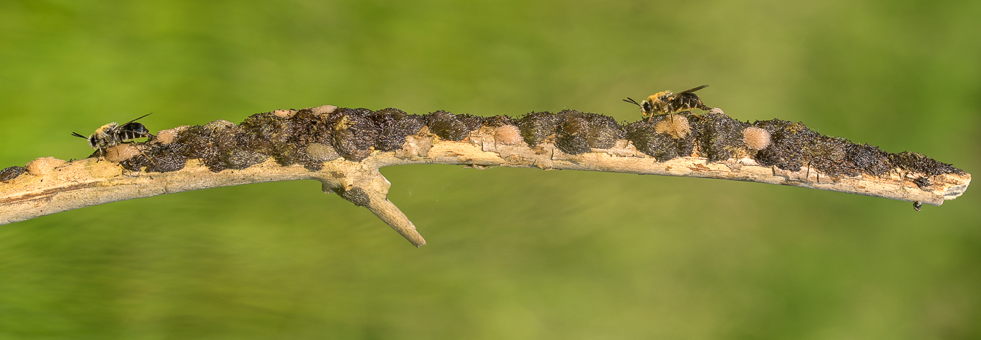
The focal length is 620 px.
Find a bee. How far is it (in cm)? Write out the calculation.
Pixel: (670, 103)
Edge pixels: (623, 100), (701, 99)
Size in pixels = √((701 - 623)² + (100 - 99)²) = 78 px
Actual size ≈ 1.2 cm
Distance from the camera = focal length × actual size / size in pixels = 620 × 1.2 / 78 = 9.5 cm
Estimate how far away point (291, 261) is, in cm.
12.3
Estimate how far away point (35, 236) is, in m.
0.12
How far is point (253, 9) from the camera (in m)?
0.13
